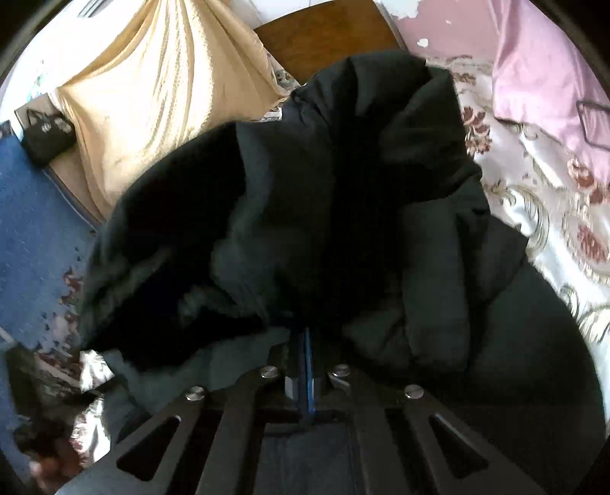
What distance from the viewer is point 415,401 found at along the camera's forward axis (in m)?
0.06

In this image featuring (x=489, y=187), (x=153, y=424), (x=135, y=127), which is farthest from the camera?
(x=135, y=127)

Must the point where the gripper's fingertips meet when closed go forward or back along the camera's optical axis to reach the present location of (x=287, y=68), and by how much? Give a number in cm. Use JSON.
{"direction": "forward", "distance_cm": 79.8}

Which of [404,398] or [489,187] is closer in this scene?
[404,398]

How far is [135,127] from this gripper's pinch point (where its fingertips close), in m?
1.23

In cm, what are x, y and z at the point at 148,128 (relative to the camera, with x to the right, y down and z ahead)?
(-70.8, -62.4, 76.9)

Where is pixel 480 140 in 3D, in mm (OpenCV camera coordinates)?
(258, -178, 226)

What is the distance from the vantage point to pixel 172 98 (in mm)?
744

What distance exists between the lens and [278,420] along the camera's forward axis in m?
0.07

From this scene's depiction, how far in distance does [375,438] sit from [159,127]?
3.887ft

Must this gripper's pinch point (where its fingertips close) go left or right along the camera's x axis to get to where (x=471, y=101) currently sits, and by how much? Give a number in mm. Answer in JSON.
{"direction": "right", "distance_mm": 316}

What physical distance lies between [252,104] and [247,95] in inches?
2.23

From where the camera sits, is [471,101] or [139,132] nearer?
[471,101]

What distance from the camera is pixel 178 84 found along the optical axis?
28.38 inches

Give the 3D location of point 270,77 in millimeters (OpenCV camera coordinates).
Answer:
(-164, -984, 933)

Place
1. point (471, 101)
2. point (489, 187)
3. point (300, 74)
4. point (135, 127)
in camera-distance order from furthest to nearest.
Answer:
1. point (300, 74)
2. point (135, 127)
3. point (471, 101)
4. point (489, 187)

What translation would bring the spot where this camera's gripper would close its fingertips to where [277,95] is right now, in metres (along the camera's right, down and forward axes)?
(-0.131, -0.935, 0.873)

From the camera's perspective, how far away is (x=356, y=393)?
0.219 feet

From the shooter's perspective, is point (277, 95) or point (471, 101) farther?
point (277, 95)

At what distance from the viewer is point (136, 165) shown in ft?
2.59

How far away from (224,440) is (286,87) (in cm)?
136.3

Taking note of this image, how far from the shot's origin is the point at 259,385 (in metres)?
0.07

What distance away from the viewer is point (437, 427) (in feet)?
0.17

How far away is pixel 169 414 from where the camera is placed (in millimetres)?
53

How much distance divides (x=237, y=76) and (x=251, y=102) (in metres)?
0.17

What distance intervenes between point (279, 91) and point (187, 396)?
1336 mm

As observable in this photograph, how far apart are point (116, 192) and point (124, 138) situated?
0.914ft
